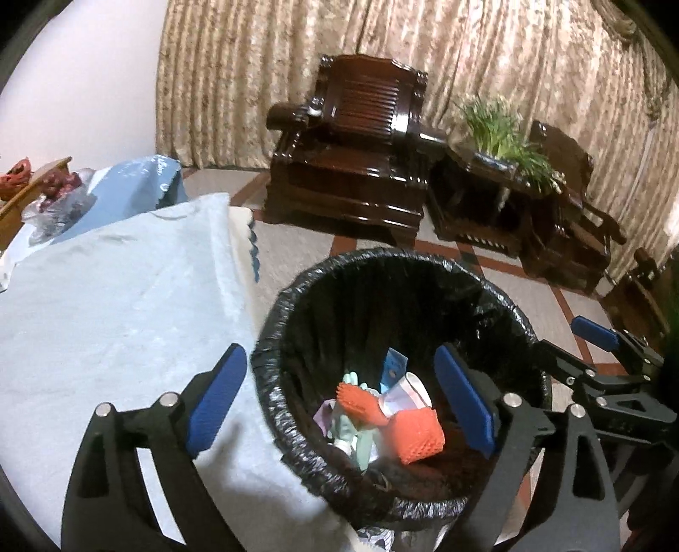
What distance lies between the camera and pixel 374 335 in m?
0.417

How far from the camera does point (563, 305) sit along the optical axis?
1.218 metres

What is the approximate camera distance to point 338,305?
0.344 metres

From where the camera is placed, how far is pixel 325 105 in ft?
4.610

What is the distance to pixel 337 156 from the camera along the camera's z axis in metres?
1.293

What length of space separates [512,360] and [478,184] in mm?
1295

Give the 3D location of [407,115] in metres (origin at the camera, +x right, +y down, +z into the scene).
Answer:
(0.418, -1.040, 1.390)

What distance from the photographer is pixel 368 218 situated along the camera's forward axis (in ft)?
4.084

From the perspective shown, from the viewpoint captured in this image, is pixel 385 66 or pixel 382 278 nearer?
pixel 382 278

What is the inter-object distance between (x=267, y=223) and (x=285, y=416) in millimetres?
1293

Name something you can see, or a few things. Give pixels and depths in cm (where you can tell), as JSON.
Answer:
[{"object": "dark wooden armchair", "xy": [352, 161], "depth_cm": 124.9}, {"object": "black bag", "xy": [382, 254], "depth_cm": 34.9}, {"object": "light blue cloth", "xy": [106, 319]}, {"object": "green plant", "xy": [501, 131], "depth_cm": 111.5}, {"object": "pale green glove", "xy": [361, 442], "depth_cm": 36.5}, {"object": "crushed white paper cup", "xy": [407, 390], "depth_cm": 39.5}]

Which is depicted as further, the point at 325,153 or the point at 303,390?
the point at 325,153

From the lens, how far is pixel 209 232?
33.1cm

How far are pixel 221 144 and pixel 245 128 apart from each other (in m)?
0.262

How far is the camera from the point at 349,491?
140mm

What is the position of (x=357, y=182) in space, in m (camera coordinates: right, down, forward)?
(0.074, -0.445, 1.154)

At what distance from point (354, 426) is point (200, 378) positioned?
0.341 m
